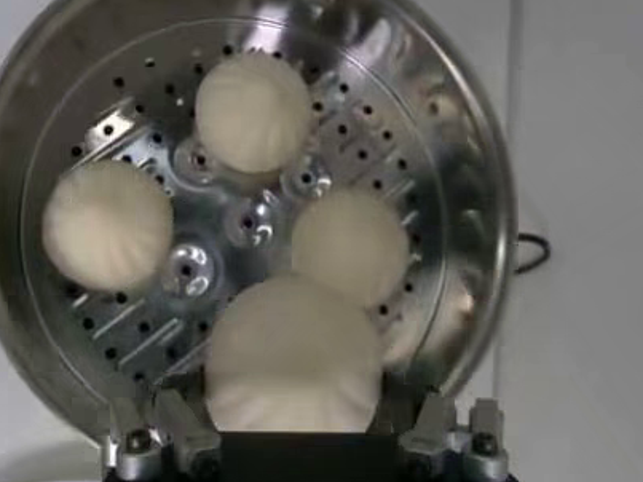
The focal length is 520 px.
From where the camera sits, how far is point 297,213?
0.353 m

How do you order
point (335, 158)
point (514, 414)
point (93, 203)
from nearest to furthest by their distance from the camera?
point (93, 203) < point (335, 158) < point (514, 414)

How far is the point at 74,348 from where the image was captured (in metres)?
0.298

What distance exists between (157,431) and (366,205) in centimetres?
20.4

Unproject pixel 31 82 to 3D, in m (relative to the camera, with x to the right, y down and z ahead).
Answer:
(-0.157, -0.086, 0.269)

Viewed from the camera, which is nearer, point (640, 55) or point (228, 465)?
point (228, 465)

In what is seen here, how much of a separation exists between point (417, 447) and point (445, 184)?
230mm

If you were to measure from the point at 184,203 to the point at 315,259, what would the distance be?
9.3 centimetres

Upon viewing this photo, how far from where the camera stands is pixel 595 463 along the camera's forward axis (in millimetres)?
525

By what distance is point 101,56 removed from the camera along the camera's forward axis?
32.8cm

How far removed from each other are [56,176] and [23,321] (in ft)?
0.332

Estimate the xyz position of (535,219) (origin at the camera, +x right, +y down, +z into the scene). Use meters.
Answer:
(0.224, -0.022, 0.577)

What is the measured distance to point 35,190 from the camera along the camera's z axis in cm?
30.7

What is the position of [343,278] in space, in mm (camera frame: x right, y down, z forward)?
(13, 23, 321)

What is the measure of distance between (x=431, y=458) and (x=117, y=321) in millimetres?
229

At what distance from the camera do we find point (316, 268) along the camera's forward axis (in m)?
0.325

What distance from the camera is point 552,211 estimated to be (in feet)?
1.914

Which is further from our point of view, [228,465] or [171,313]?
[171,313]

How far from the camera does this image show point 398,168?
377 millimetres

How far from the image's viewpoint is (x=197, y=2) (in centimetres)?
33.1

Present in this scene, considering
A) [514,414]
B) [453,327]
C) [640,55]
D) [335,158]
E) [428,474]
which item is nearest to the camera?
[428,474]

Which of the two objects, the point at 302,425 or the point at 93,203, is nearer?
the point at 302,425

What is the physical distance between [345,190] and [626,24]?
1.699 ft
